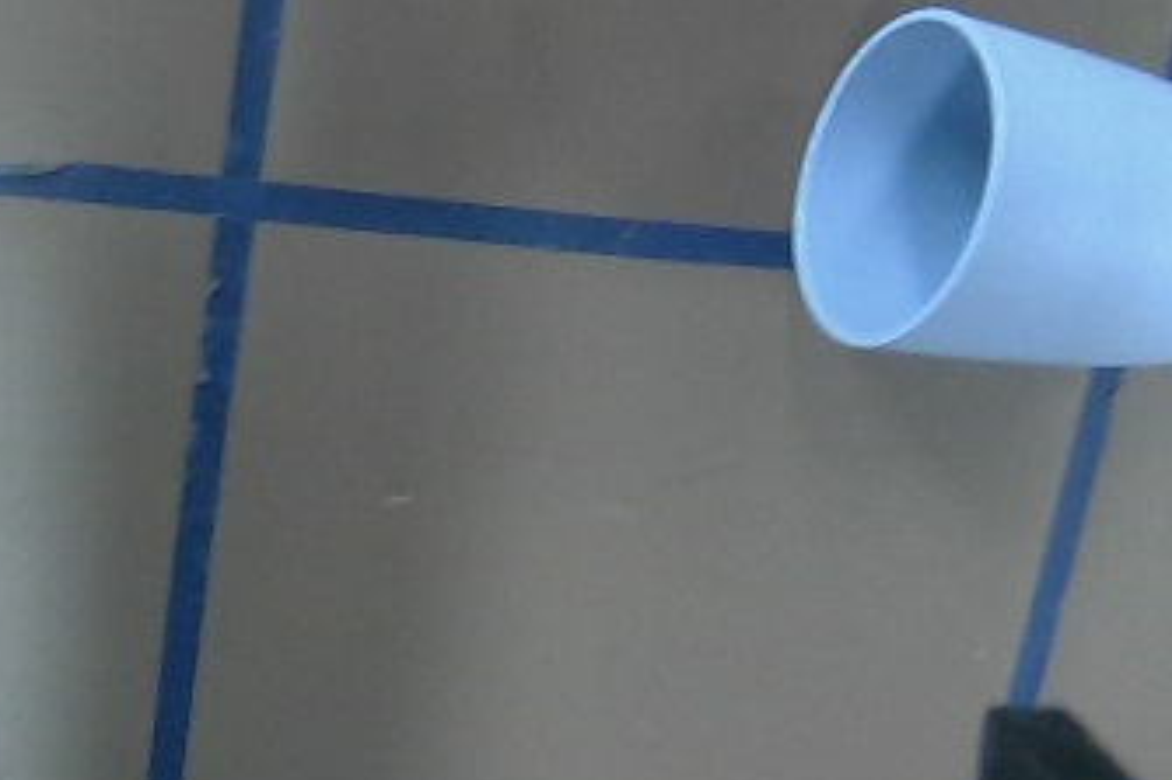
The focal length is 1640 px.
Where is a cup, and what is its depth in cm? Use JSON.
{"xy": [1016, 197], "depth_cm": 34.0}
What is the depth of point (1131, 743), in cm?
47.2
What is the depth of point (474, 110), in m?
0.399
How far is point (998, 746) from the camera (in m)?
0.139
